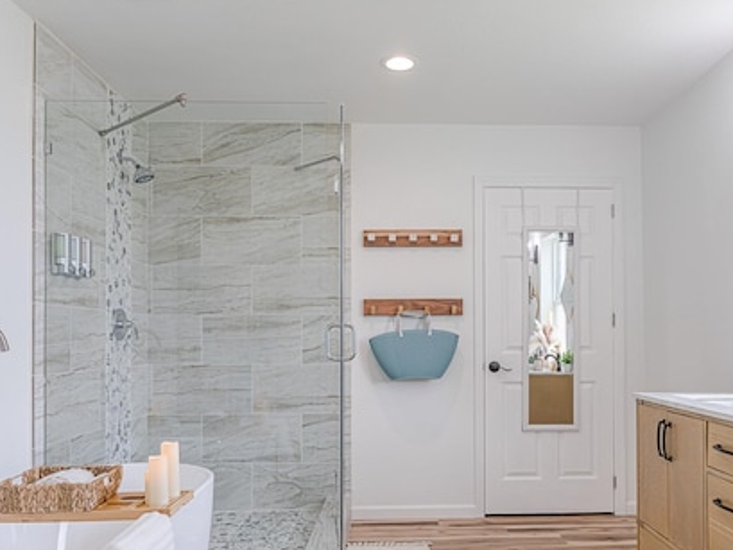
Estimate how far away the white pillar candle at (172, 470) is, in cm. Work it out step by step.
Edges: (169, 440), (172, 501)
True size: about 19.4 cm
Apparent size = sqrt((172 - 169)^2 + (501 - 440)^2) = 61 px
Focal length: about 680 px
Depth = focal length * true size / apparent size = 680 * 19.4 / 61 = 216.3 cm
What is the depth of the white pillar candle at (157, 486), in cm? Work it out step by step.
Edges: (157, 454), (157, 510)
True size: about 17.0 cm
Apparent size = 510 - 454 = 56 px
Depth = focal length * true size / apparent size = 680 * 17.0 / 56 = 206.4 cm
